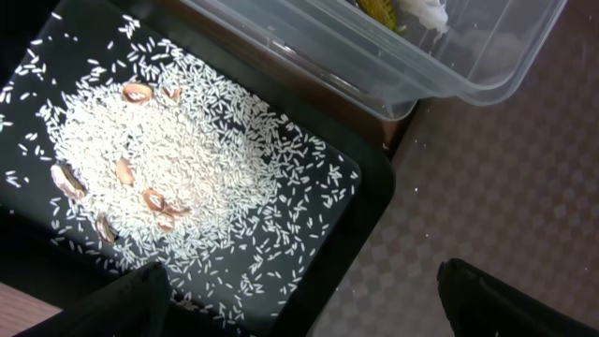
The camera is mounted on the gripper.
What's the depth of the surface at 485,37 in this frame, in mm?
189
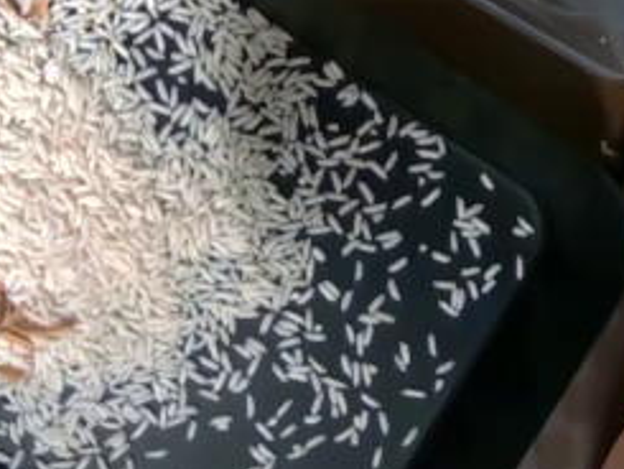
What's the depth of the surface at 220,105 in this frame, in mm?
230
